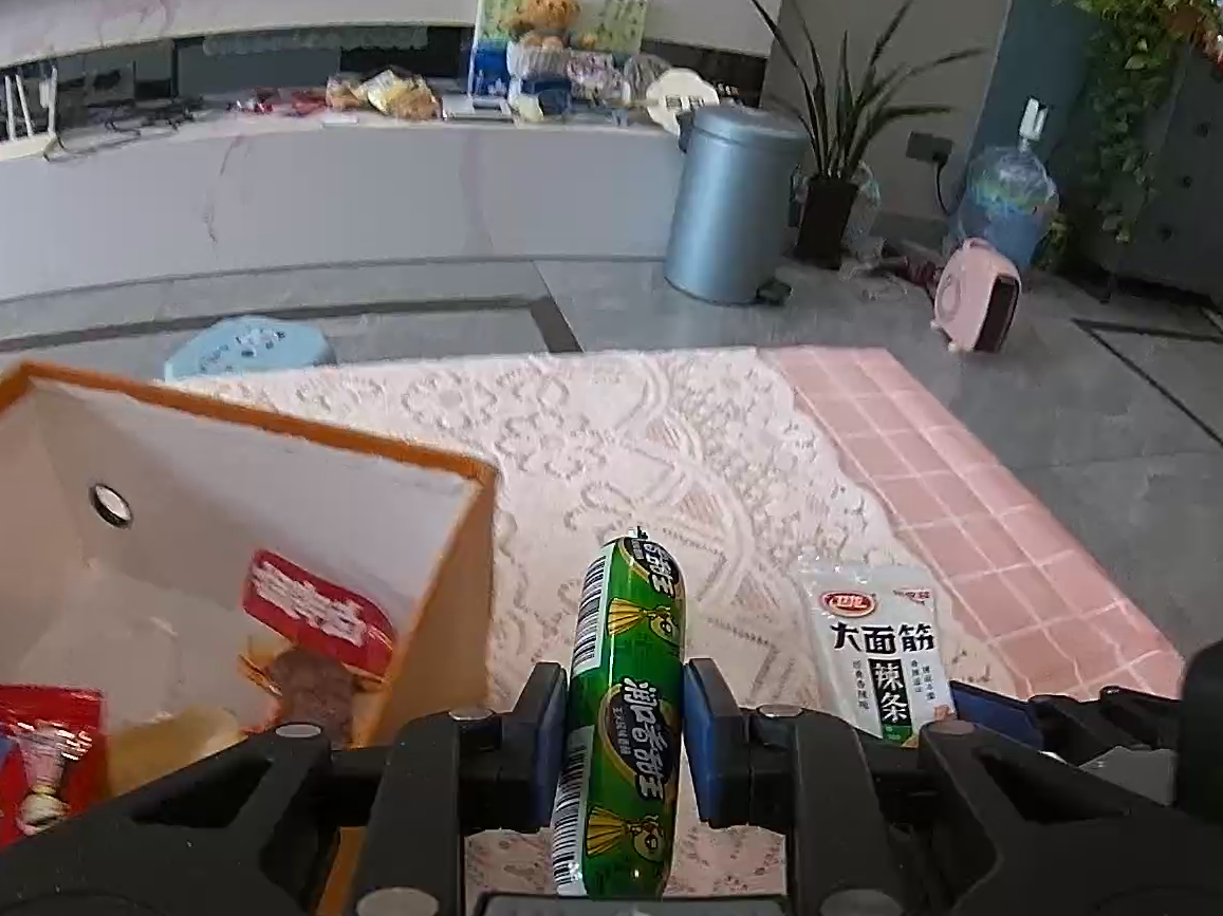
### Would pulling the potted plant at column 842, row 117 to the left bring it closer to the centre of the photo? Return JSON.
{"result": "yes"}

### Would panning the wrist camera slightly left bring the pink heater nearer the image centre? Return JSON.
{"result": "no"}

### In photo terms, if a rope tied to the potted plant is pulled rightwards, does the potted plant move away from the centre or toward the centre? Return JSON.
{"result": "away from the centre"}

